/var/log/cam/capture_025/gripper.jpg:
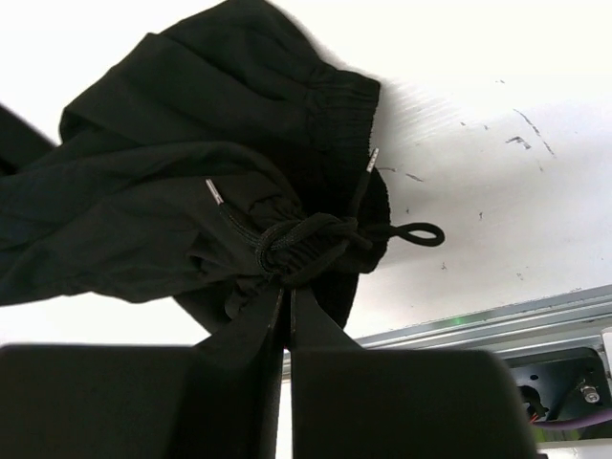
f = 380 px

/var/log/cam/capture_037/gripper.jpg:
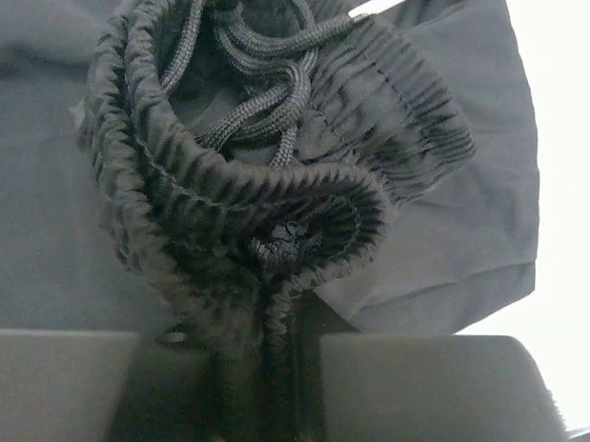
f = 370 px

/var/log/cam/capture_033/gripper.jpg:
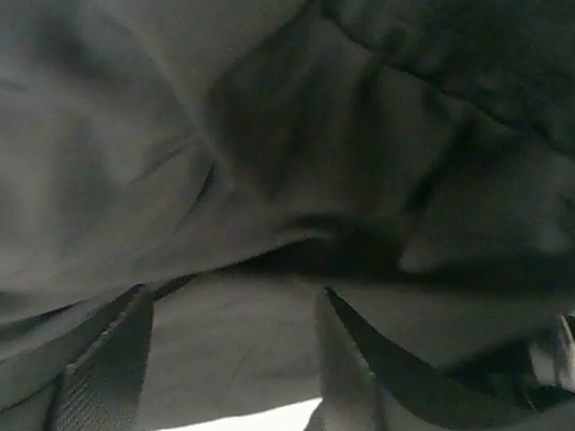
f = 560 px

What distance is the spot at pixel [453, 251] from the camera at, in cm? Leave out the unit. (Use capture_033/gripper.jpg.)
19.9
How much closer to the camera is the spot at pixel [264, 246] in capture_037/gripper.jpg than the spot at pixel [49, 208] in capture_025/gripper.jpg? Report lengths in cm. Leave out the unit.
16.6
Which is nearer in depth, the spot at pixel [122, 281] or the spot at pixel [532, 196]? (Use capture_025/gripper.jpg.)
spot at pixel [532, 196]
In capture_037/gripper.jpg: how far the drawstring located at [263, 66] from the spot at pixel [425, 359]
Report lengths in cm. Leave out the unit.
11.0
